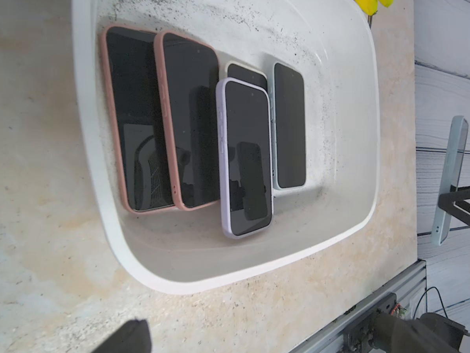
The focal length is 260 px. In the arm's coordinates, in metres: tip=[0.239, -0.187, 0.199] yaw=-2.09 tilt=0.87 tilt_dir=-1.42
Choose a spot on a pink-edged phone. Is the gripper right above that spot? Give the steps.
Pink-edged phone: pixel (130, 75)
Going straight down, the gripper lands at: (147, 257)
Offset right in the image ≈ -0.001 m
Offset up in the image ≈ 0.126 m
Image right, in the arm's axes = (cos(yaw), sin(yaw)) = (cos(-2.09), sin(-2.09)) = (-0.496, -0.868)
Image up, in the arm's axes = (-sin(yaw), cos(yaw)) = (0.868, -0.496)
Move = offset right × image right + offset up × image up = -0.001 × (-0.496, -0.868) + 0.126 × (0.868, -0.496) = (0.110, -0.062) m
New position = tip + move = (0.239, -0.187) + (0.110, -0.062) = (0.349, -0.249) m
Distance to move = √(0.110² + (-0.062)²) = 0.126 m
Lined up (within 0.02 m)? 0.126 ≥ 0.02, so no
